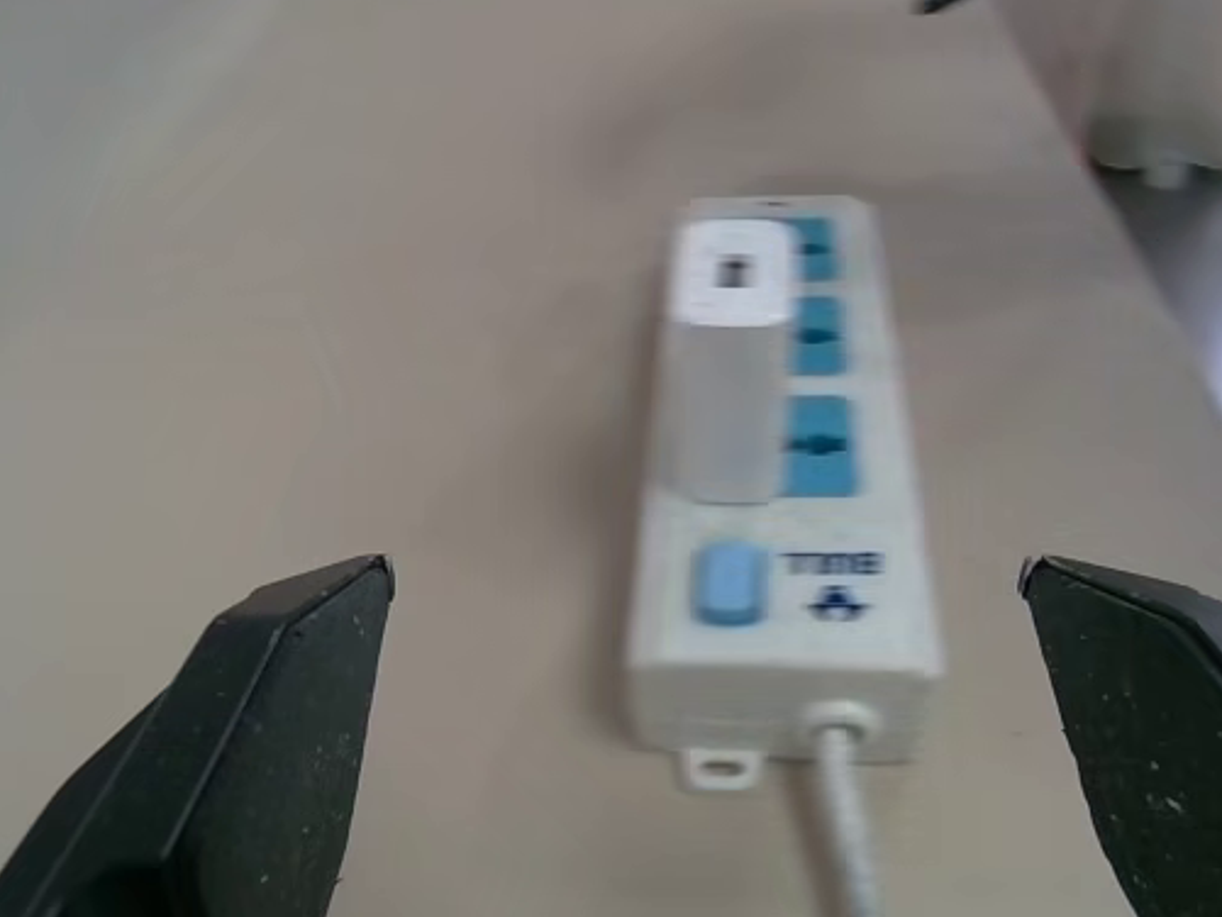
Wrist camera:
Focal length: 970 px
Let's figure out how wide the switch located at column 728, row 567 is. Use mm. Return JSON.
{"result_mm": 13}
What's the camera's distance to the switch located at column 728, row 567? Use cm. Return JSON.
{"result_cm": 18}
